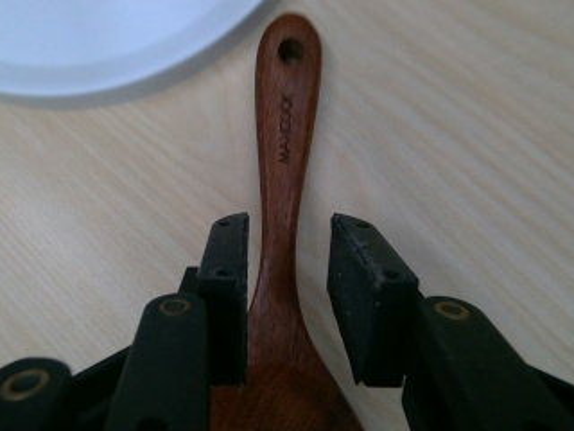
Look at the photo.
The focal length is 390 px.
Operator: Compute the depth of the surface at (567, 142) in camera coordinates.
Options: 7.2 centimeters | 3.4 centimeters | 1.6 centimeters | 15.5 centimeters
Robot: 15.5 centimeters
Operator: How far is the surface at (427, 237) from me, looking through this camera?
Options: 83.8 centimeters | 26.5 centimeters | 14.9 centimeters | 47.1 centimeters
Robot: 14.9 centimeters
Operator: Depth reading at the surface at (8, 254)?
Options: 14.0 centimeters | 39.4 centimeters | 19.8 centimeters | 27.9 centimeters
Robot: 14.0 centimeters
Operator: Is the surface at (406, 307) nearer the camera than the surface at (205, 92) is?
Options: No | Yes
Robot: Yes
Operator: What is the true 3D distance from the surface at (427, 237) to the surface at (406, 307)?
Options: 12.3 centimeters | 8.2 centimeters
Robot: 8.2 centimeters
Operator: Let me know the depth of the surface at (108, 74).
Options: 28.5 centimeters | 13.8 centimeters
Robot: 13.8 centimeters
